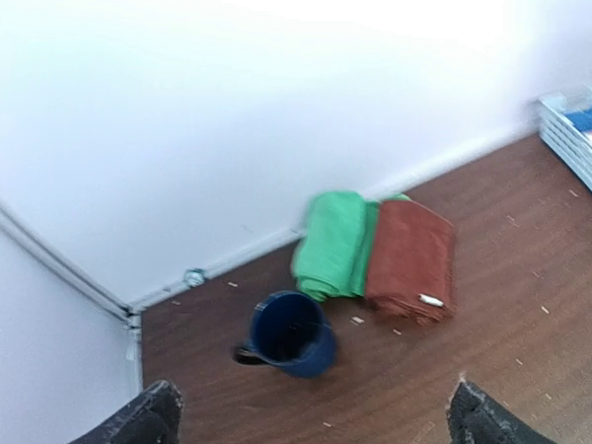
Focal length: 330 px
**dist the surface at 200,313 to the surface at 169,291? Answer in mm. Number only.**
105

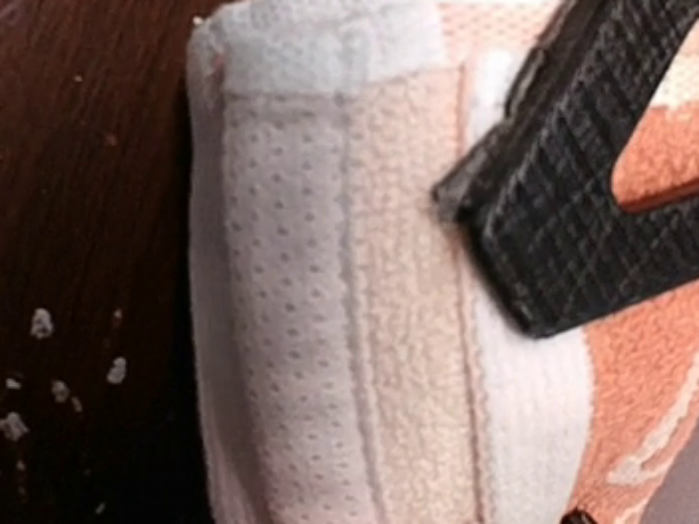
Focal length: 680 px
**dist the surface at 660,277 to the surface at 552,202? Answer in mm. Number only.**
16

